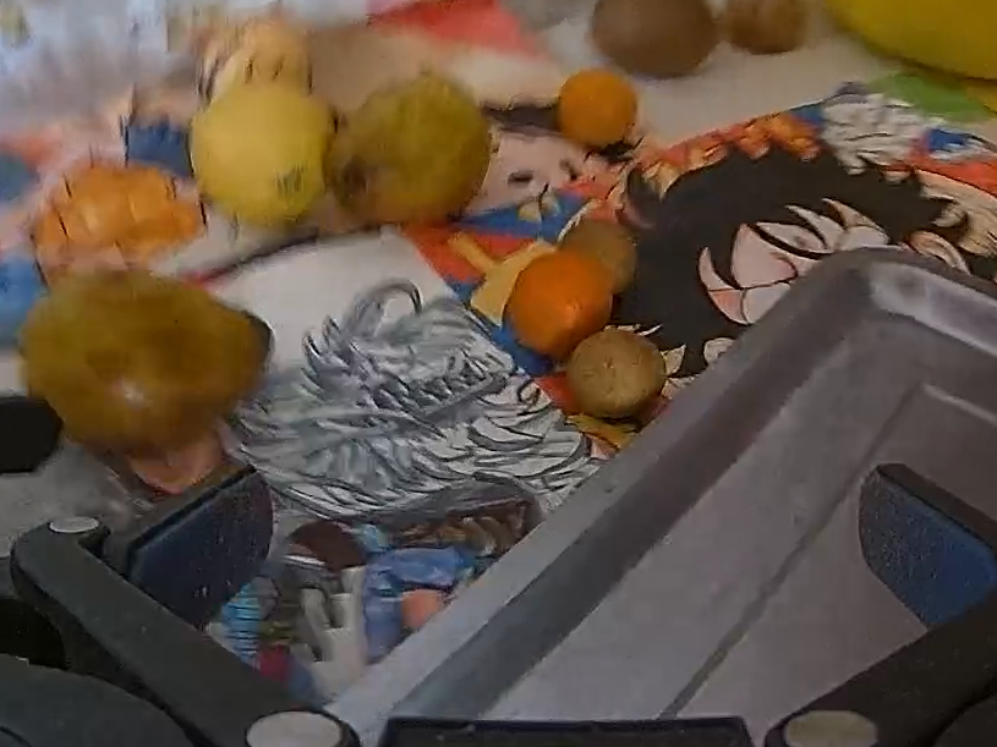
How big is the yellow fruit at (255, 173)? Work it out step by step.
True span ≈ 5.1 cm
Endpoints: (249, 223), (267, 84)
Span in the image = √((267 − 249)² + (223 − 84)²) = 140 px
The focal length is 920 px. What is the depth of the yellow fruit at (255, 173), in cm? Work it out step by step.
Depth = focal length × true span / span in the image = 920 × 5.1 / 140 = 33.5 cm
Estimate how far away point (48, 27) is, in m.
0.320
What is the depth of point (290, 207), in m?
0.317
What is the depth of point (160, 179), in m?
0.357
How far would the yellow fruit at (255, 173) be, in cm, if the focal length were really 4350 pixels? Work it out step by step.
Depth = focal length × true span / span in the image = 4350 × 5.1 / 140 = 158.5 cm
